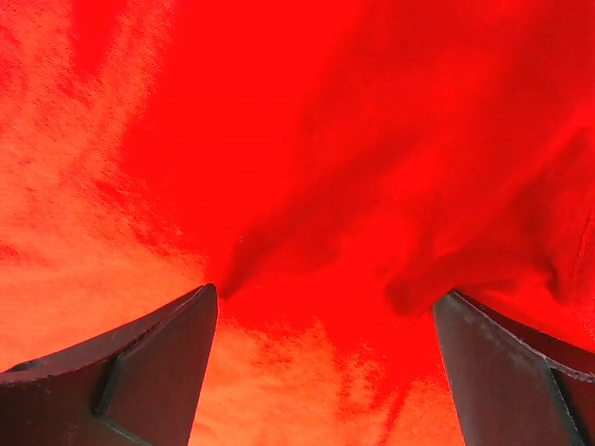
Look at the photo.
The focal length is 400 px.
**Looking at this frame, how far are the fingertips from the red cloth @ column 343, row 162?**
I'd put it at 2.2 inches.

